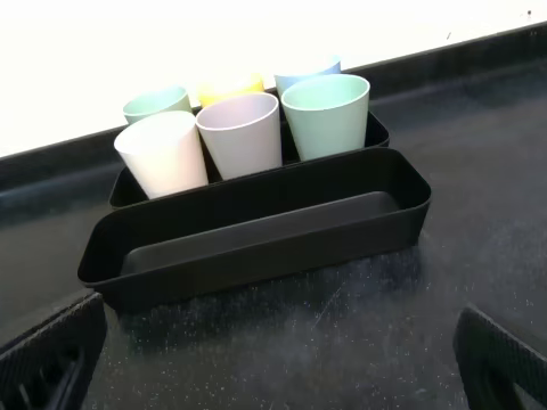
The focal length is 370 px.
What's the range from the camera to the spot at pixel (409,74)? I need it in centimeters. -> ~47.1 cm.
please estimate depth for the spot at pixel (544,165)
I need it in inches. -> ~12.9 in.
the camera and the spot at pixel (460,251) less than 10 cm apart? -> No.
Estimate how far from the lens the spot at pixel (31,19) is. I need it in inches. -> ~15.7 in.
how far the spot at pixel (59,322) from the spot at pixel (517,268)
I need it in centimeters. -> ~27.0 cm.
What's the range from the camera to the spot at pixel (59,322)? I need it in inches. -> ~3.5 in.
